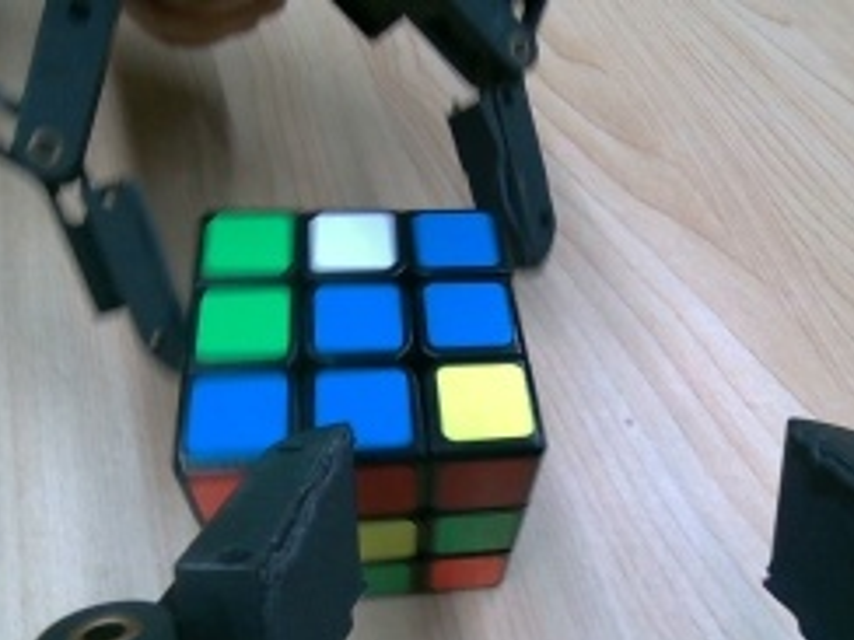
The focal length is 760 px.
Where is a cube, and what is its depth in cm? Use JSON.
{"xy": [362, 393], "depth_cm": 10.4}
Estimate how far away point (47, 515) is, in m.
0.161
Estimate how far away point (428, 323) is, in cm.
13.1
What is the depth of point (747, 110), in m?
0.276
